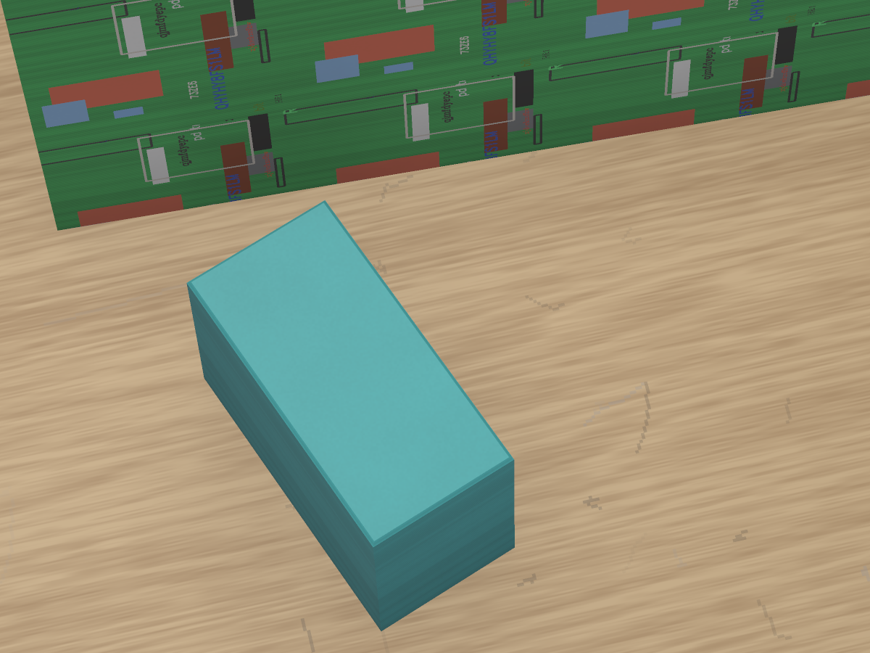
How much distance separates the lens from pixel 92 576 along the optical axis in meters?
0.883

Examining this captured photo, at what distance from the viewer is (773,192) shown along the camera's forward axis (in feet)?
3.017

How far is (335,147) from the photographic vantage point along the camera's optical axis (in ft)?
2.969

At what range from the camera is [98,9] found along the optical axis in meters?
0.829

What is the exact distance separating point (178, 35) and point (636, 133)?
0.436 ft

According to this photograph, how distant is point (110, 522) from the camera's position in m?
0.888

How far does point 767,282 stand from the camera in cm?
91.0

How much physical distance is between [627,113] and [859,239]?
6.2 centimetres

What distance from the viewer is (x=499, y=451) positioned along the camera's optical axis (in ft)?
2.742

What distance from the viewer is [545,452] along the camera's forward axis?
89.3cm

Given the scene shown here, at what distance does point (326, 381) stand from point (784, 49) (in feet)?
0.462

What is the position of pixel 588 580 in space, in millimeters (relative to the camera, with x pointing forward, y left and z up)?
(880, -35, -57)

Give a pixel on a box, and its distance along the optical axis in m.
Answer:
[354,414], 0.840 m

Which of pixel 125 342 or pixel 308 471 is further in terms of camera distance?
pixel 125 342

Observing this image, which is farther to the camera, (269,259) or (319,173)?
(319,173)

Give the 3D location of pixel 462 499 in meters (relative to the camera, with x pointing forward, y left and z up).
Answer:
(0.837, -0.006, -0.037)

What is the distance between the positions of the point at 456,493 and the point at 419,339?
37 mm
